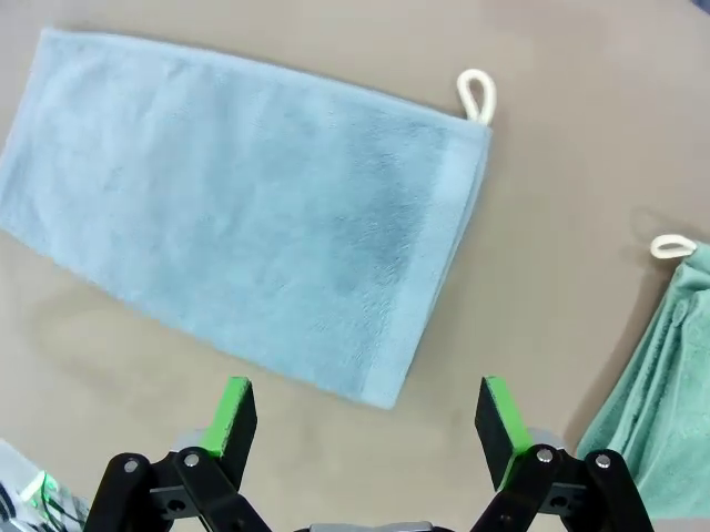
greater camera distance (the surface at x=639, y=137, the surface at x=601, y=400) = surface at x=601, y=400
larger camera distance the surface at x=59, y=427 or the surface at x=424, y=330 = surface at x=59, y=427
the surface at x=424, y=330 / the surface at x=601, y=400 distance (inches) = 5
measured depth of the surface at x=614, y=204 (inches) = 8
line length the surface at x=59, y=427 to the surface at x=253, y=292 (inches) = 11
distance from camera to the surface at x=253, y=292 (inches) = 9
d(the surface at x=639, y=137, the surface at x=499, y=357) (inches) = 6
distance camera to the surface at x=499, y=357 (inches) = 9
